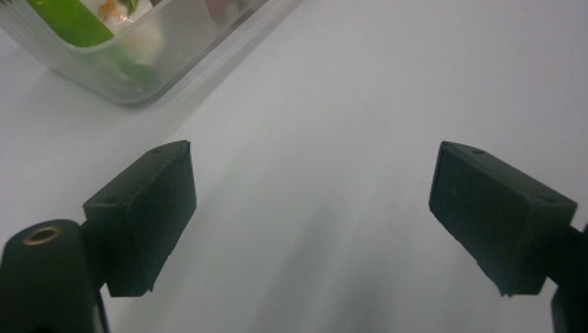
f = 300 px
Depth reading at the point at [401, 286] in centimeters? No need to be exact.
I'd estimate 12 cm.
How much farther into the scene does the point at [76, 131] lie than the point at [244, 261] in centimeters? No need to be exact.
Around 6 cm, I think.
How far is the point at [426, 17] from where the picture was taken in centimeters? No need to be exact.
Roughly 23 cm.
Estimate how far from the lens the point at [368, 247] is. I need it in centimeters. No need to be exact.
Its depth is about 13 cm.
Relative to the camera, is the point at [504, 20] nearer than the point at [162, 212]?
nope
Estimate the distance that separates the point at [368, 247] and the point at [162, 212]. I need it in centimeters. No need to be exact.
The distance is about 9 cm.
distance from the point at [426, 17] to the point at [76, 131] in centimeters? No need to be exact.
Around 26 cm.
